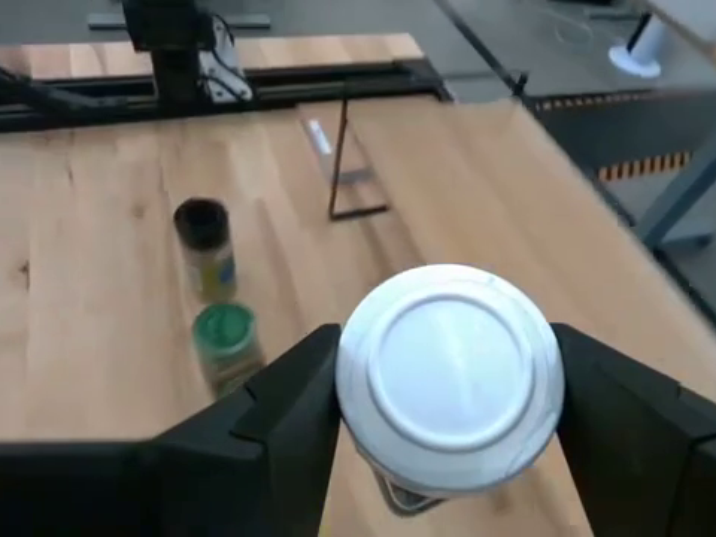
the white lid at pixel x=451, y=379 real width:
4.3 cm
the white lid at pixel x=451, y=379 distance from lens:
9.0 cm
